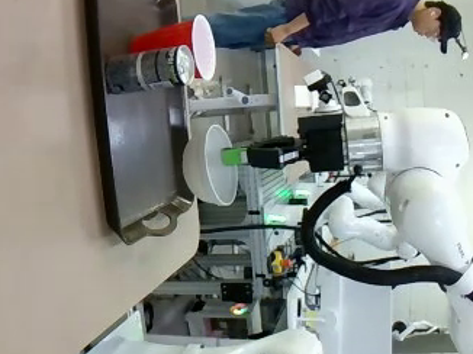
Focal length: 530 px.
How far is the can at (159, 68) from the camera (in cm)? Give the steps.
Physical size ~ 11.6 cm
Endpoints: (106, 77), (194, 63)
Size in the image = sqrt((194 - 106)**2 + (77 - 63)**2) = 89 px
Depth = focal length * physical size / size in the image = 530 * 11.6 / 89 = 69.1 cm
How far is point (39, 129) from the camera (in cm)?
54.4
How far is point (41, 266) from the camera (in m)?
0.549
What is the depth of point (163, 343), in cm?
98.5
